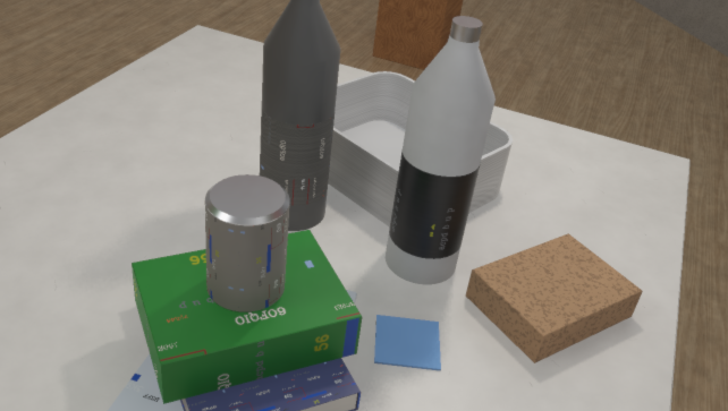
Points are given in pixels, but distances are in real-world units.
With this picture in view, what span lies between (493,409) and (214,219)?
13.32 inches

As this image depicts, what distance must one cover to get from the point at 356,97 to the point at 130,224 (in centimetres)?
40.0

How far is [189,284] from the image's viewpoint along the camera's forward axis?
702 millimetres

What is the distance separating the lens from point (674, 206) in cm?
107.3

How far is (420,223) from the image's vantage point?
82.6 centimetres

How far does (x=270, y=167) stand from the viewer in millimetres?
886

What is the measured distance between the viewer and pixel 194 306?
0.679m

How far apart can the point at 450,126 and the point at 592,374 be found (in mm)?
305

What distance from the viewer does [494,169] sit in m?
0.994

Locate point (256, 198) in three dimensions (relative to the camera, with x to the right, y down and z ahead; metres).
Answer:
(-0.094, -0.006, 0.639)

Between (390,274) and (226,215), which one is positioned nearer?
(226,215)

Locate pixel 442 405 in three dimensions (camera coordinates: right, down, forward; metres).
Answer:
(0.078, 0.198, 0.731)

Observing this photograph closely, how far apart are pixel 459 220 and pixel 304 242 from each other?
0.599 feet

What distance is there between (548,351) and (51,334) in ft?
1.706

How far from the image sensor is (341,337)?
0.699m

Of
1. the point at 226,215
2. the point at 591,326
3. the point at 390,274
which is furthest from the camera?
the point at 390,274

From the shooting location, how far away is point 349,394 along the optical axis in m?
0.682

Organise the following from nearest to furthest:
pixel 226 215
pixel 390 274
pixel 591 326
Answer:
1. pixel 226 215
2. pixel 591 326
3. pixel 390 274

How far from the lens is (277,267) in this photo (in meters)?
0.663

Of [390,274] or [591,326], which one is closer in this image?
[591,326]

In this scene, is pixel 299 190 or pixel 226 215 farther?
pixel 299 190

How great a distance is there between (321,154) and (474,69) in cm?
22.9

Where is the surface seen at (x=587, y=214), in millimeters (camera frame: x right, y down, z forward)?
(312, 13, 1033)
